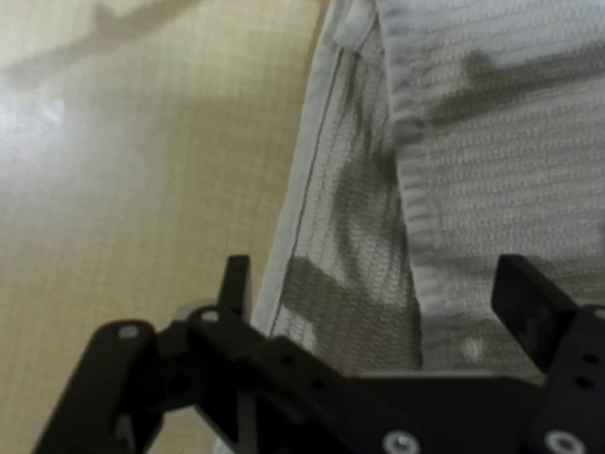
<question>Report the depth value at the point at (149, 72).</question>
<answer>18.4 centimetres.</answer>
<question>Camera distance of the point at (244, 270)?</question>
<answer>14.3 centimetres.</answer>
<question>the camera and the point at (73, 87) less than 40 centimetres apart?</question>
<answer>Yep.</answer>
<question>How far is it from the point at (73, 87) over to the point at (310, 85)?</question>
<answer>9.7 centimetres.</answer>
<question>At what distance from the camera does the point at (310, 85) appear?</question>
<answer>17.6 centimetres.</answer>
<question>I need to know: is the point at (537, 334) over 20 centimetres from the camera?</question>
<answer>Nope.</answer>
